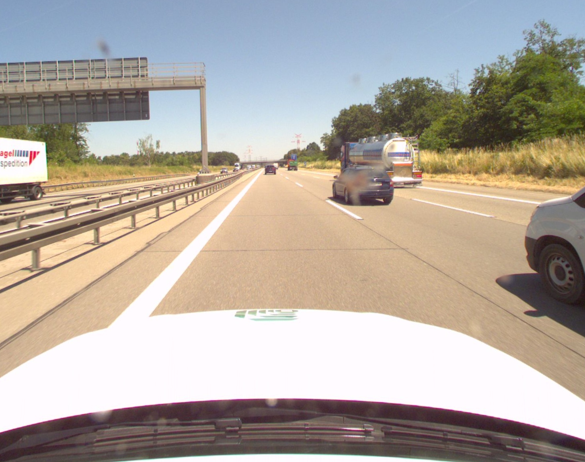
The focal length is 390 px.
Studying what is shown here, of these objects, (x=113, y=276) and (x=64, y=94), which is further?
(x=64, y=94)

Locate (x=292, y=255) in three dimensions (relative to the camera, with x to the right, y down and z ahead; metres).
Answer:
(-0.03, 0.38, 6.63)

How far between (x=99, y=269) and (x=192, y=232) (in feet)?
10.7

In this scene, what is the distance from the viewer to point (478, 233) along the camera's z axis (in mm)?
8950

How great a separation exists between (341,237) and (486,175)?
24054 mm

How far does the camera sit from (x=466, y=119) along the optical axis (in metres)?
45.1

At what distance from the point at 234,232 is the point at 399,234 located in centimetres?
365

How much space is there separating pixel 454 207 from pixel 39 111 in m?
27.7

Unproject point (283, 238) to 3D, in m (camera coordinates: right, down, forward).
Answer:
(-0.21, 0.12, 8.24)

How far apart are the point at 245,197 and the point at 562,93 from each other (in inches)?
1168

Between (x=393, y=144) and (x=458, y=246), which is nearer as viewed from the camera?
(x=458, y=246)

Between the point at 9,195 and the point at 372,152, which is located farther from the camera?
the point at 372,152

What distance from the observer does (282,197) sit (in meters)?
18.9

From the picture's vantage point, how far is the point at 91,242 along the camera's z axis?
792 cm

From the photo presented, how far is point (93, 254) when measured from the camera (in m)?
6.81

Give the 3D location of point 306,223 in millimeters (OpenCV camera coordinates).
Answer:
(340, -235, 10416)

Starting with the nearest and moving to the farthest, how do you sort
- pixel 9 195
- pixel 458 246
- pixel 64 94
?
1. pixel 458 246
2. pixel 9 195
3. pixel 64 94

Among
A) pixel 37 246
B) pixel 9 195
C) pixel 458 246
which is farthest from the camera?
pixel 9 195

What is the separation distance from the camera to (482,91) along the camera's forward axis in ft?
145

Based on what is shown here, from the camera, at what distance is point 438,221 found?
34.7 ft

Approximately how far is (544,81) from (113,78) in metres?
38.9

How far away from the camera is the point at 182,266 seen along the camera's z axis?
19.9 feet

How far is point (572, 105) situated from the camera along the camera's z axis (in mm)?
30767
